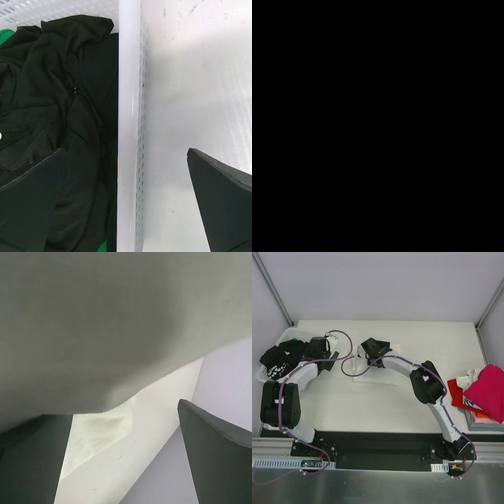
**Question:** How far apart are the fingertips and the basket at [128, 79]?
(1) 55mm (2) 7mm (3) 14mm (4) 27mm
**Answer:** 1

